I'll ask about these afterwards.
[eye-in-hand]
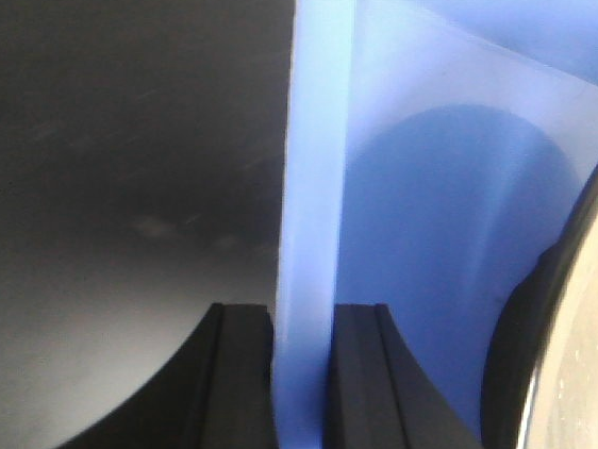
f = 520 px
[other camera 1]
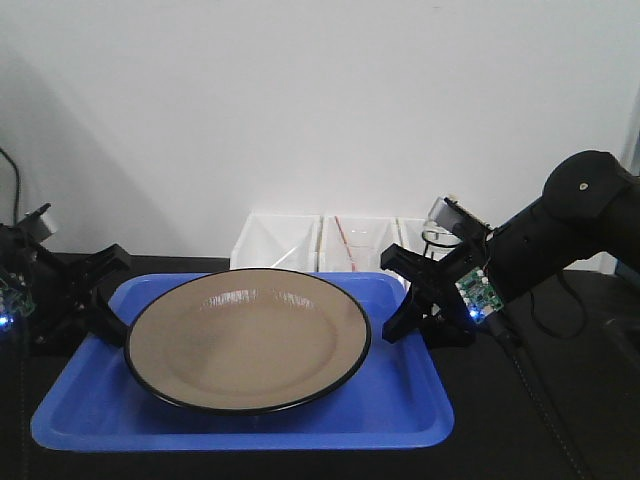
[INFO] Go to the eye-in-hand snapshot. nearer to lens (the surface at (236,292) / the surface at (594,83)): the surface at (594,83)
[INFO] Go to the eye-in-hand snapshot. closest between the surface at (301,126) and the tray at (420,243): the surface at (301,126)
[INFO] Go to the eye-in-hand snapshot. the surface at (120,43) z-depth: 0.299 m
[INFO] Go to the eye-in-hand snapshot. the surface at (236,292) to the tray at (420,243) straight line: 0.180 m
